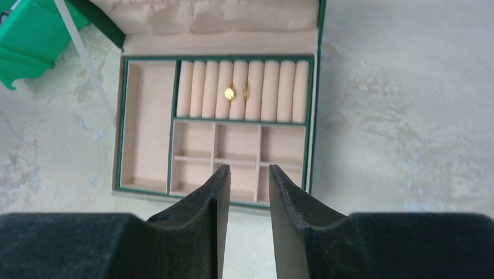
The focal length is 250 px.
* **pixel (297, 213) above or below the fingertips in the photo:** Below
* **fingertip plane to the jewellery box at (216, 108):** 0.118 m
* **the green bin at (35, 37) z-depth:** 0.336 m
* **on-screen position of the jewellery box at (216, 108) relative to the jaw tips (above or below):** Above
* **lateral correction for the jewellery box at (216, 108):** Left: 0.036 m
